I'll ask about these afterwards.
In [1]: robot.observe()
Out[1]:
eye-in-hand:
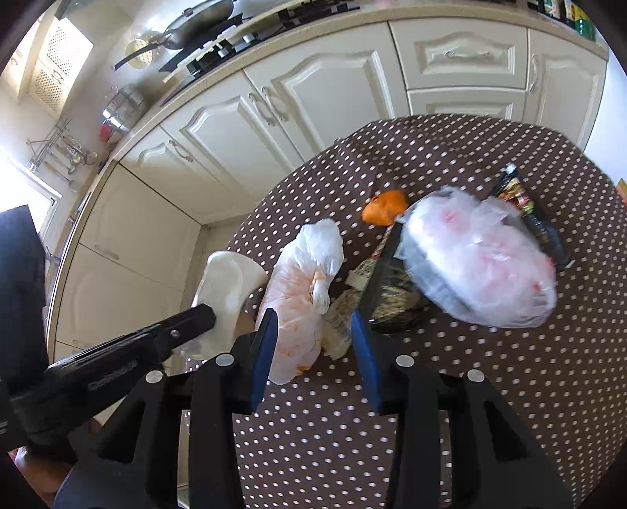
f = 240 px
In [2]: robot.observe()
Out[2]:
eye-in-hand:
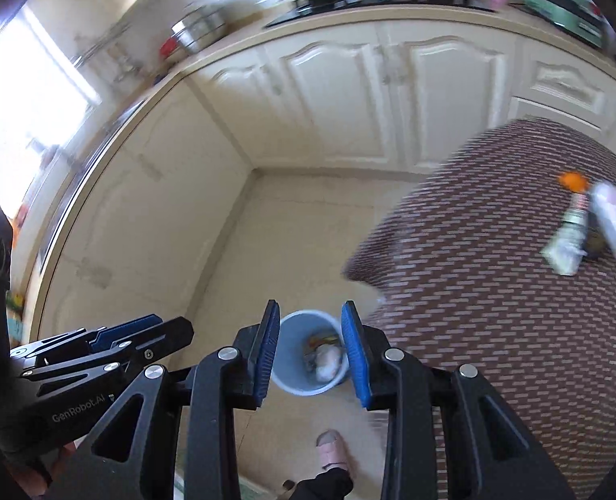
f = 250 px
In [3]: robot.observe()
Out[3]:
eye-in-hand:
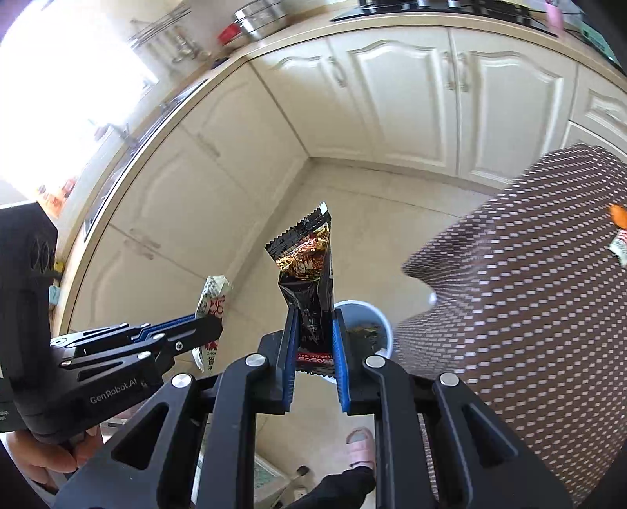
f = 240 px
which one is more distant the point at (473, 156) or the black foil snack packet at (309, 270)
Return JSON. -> {"result": "point at (473, 156)"}
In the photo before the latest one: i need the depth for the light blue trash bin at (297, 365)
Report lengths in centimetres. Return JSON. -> {"result_cm": 79.5}
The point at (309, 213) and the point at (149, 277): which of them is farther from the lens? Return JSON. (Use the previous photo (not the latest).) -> {"result": "point at (309, 213)"}
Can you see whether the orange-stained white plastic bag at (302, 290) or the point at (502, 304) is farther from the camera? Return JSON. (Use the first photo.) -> {"result": "orange-stained white plastic bag at (302, 290)"}
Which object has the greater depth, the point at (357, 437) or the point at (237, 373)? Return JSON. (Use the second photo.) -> {"result": "point at (357, 437)"}
